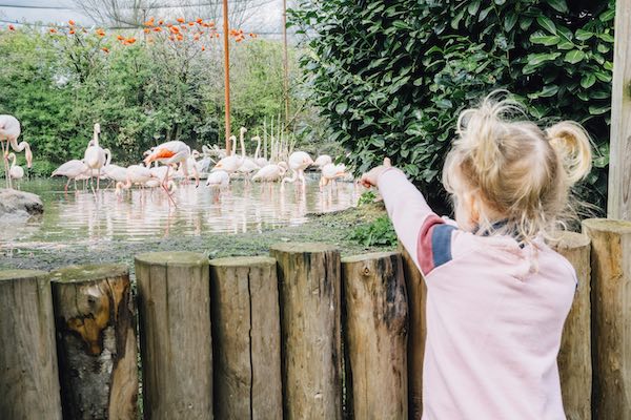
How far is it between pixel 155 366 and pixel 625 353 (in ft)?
5.04

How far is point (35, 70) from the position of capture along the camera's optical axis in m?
16.7

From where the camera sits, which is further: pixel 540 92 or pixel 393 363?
pixel 540 92

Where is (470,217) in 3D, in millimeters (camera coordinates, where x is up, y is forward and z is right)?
(-20, 1626, 396)

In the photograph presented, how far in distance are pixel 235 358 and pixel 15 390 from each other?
23.0 inches

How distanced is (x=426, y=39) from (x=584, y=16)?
90cm

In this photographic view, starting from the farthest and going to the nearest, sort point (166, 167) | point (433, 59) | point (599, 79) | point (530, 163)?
point (166, 167) > point (433, 59) > point (599, 79) > point (530, 163)

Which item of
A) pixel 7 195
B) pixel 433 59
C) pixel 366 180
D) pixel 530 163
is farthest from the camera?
pixel 7 195

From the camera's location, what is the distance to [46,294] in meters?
1.65

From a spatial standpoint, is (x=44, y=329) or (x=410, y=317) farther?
(x=410, y=317)

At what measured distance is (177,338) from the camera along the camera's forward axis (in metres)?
1.78

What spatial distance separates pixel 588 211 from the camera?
317 centimetres

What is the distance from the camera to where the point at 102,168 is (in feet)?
37.9

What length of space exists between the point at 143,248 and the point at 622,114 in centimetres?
317

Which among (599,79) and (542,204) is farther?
(599,79)

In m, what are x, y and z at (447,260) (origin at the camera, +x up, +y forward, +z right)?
(-0.13, 1.56, 0.32)

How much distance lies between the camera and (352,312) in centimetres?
198

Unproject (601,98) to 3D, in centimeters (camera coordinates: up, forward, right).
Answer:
(51, 288, 129)

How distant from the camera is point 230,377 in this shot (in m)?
1.88

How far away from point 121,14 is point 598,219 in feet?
65.2

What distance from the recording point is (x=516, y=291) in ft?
5.01

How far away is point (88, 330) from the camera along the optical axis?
1694 mm

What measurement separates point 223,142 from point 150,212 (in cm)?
1325
